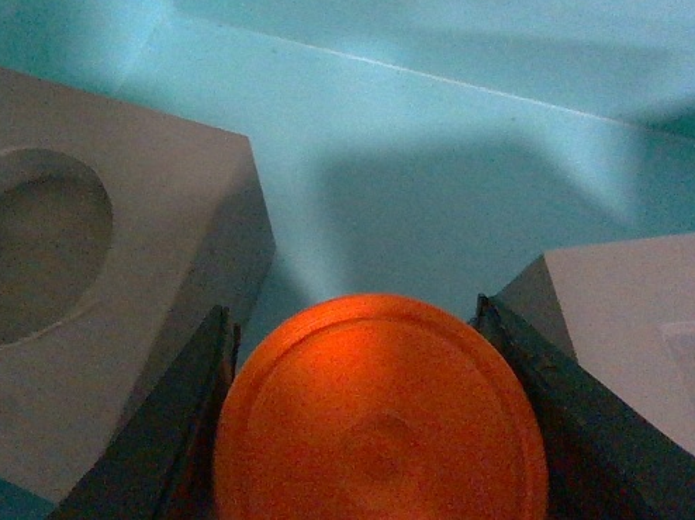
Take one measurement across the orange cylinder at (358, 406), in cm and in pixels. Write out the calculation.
Actual size ≈ 4.3 cm
Endpoints: (222, 406), (531, 406)
Size in the image = 531 - 222 = 309 px
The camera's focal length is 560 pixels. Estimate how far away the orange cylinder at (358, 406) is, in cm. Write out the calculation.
Distance = focal length * actual size / size in the image = 560 * 4.3 / 309 = 7.8 cm
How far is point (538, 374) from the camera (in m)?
0.077
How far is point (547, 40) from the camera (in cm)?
21.0
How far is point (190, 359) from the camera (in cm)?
8.2
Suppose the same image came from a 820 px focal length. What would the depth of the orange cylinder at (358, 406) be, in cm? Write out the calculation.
Distance = focal length * actual size / size in the image = 820 * 4.3 / 309 = 11.4 cm
